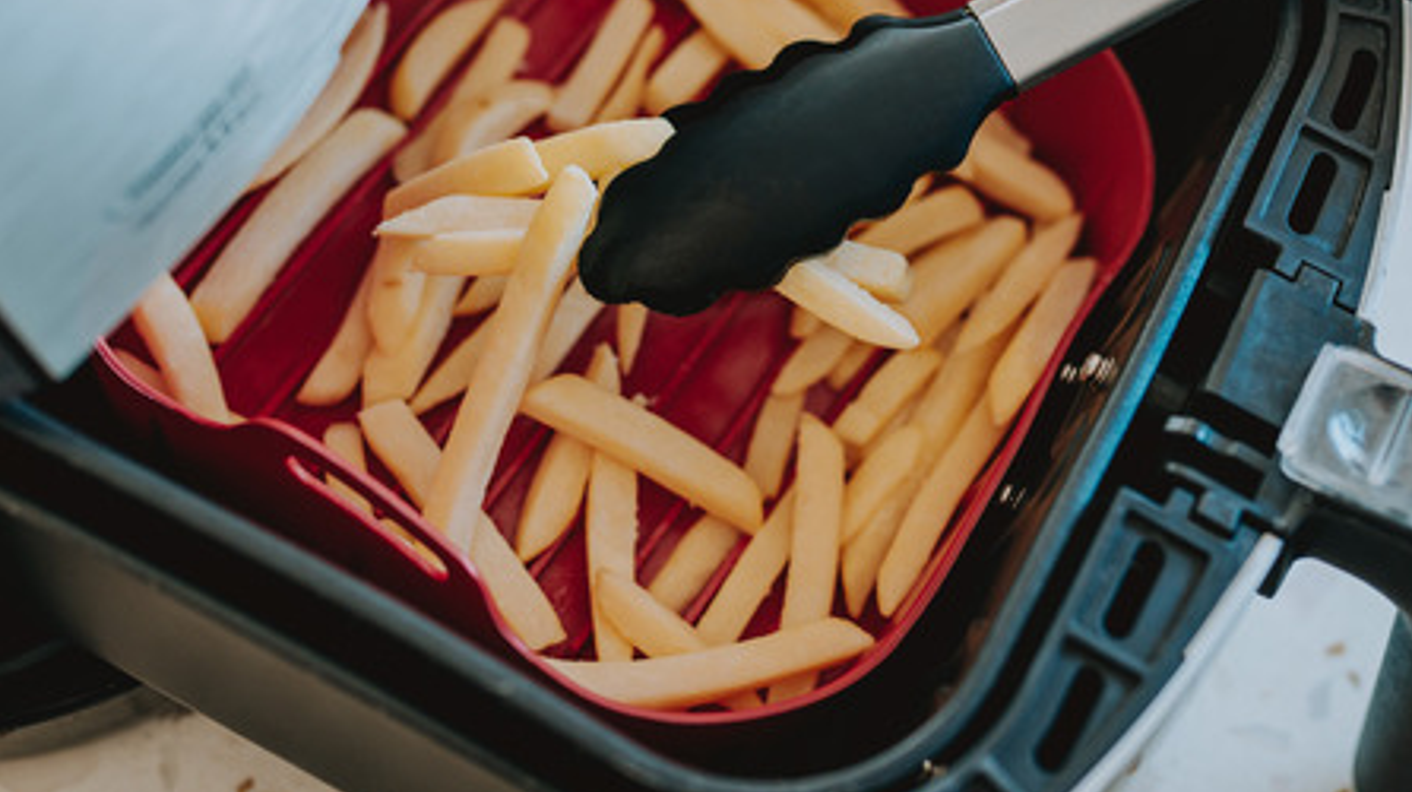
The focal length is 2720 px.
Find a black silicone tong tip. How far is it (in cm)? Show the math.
Pixel: (793, 159)
Opposite edges: (580, 280), (989, 42)
Size in pixels = √((989 − 580)² + (280 − 42)²) = 473 px
Physical size ≈ 8.8 cm
Depth = focal length × physical size ÷ size in pixels = 2720 × 8.8 ÷ 473 = 50.6 cm
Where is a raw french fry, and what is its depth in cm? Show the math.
Pixel: (508, 356)
Opposite edges: (441, 530), (580, 172)
Size in pixels = √((580 − 441)² + (530 − 172)²) = 384 px
Physical size ≈ 7.3 cm
Depth = focal length × physical size ÷ size in pixels = 2720 × 7.3 ÷ 384 = 51.7 cm
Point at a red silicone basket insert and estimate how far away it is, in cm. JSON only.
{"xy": [565, 7], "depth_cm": 62.0}
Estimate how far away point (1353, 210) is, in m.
0.496
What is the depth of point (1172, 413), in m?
0.481
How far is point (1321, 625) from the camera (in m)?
0.592
